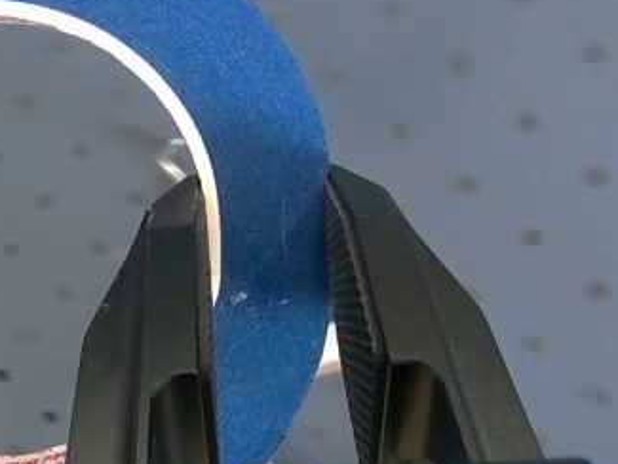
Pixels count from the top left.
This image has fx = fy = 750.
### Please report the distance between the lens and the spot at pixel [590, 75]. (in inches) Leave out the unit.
8.3

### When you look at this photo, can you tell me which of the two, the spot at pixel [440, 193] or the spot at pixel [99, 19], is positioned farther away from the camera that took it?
spot at pixel [440, 193]

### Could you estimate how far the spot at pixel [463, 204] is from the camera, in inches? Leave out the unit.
9.1

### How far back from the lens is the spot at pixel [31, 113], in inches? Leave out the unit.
9.8

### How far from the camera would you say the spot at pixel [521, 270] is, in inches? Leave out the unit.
9.2

